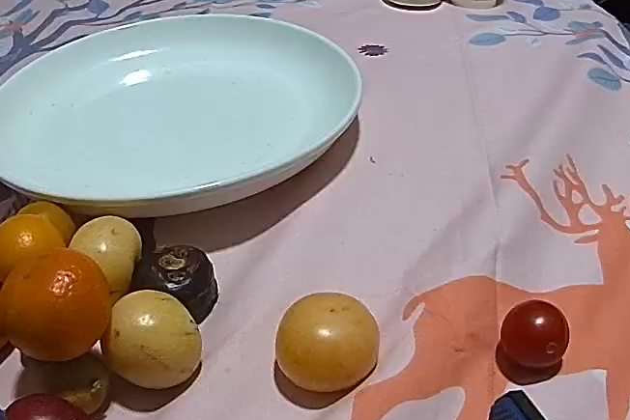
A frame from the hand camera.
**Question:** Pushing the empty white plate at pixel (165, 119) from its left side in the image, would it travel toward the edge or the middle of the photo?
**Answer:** The middle.

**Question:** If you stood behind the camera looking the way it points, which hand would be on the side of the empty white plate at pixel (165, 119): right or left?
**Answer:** Left.

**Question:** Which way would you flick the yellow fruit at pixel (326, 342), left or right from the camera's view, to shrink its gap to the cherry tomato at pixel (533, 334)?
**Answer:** Right.

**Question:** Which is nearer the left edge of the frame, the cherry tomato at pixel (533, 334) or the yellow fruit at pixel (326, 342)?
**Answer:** The yellow fruit.

